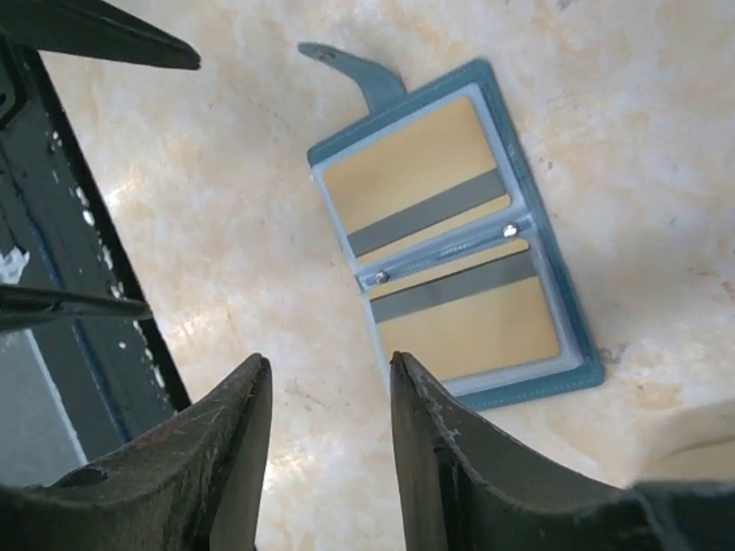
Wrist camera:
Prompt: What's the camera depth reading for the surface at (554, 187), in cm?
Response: Roughly 26.1 cm from the viewpoint.

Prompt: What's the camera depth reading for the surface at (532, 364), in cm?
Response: Roughly 26.2 cm from the viewpoint.

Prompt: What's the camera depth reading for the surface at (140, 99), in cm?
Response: Roughly 36.4 cm from the viewpoint.

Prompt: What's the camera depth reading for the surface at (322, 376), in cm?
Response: Roughly 33.9 cm from the viewpoint.

